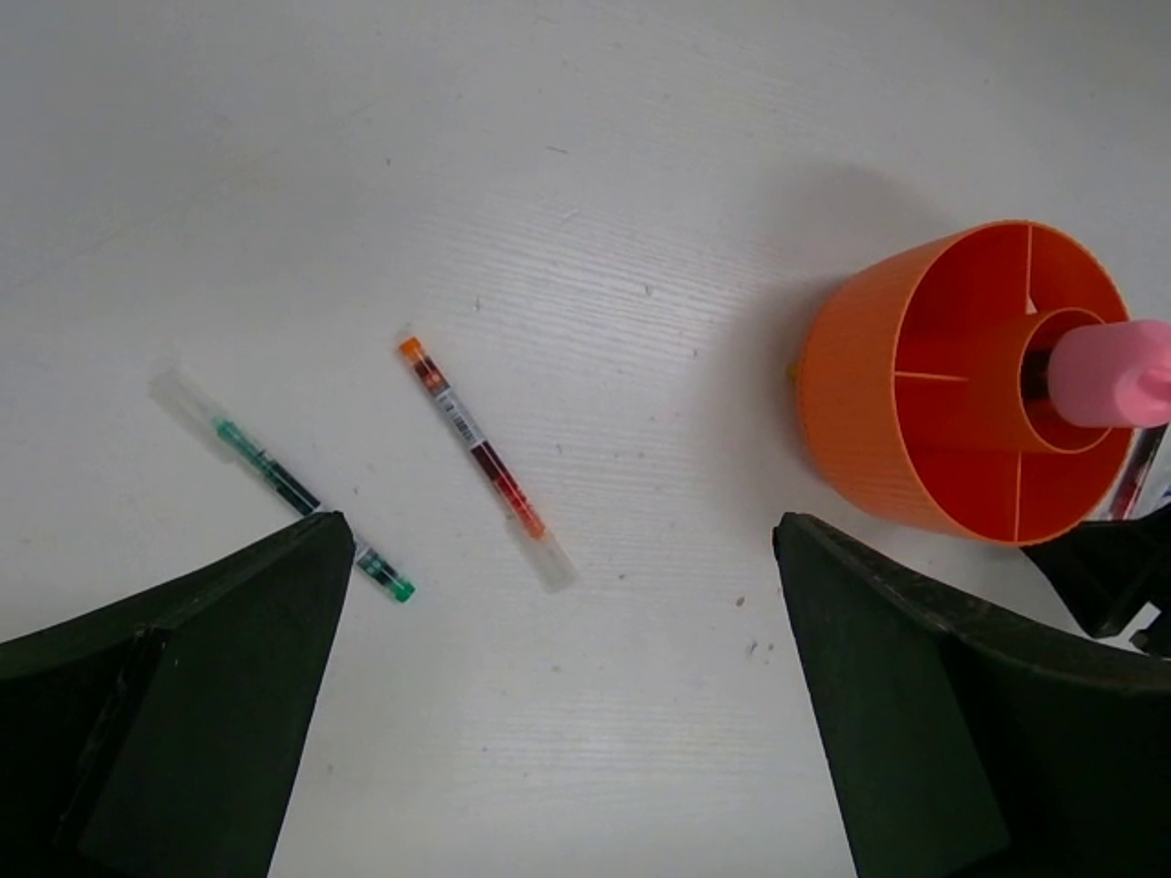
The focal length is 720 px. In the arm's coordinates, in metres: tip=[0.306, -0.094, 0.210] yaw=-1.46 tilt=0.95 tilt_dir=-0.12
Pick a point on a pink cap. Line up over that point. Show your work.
Pink cap: pixel (1111, 366)
Spot straight below the gripper: (454, 493)
Gap right in the picture: about 0.225 m
Gap up in the picture: about 0.047 m
Picture right, in the arm's axes = (cos(yaw), sin(yaw)) = (cos(-1.46), sin(-1.46)) = (0.111, -0.994)
Picture up, in the arm's axes = (-sin(yaw), cos(yaw)) = (0.994, 0.111)
Move = gap right * picture right + gap up * picture up = 0.225 * (0.111, -0.994) + 0.047 * (0.994, 0.111) = (0.072, -0.218) m
Goal = tip + move = (0.306, -0.094) + (0.072, -0.218) = (0.378, -0.312) m
Distance to move = sqrt(0.072^2 + (-0.218)^2) = 0.230 m
Lined up already (within 0.02 m)? 0.230 >= 0.02, so no
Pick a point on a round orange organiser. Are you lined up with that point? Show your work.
Round orange organiser: pixel (921, 425)
Spot straight below the gripper: (454, 493)
Gap right in the picture: about 0.218 m
Gap up in the picture: about 0.030 m
Picture right, in the arm's axes = (cos(yaw), sin(yaw)) = (cos(-1.46), sin(-1.46)) = (0.111, -0.994)
Picture up, in the arm's axes = (-sin(yaw), cos(yaw)) = (0.994, 0.111)
Move = gap right * picture right + gap up * picture up = 0.218 * (0.111, -0.994) + 0.030 * (0.994, 0.111) = (0.054, -0.213) m
Goal = tip + move = (0.306, -0.094) + (0.054, -0.213) = (0.360, -0.307) m
Distance to move = sqrt(0.054^2 + (-0.213)^2) = 0.220 m
Lined up (within 0.02 m)? 0.220 >= 0.02, so no
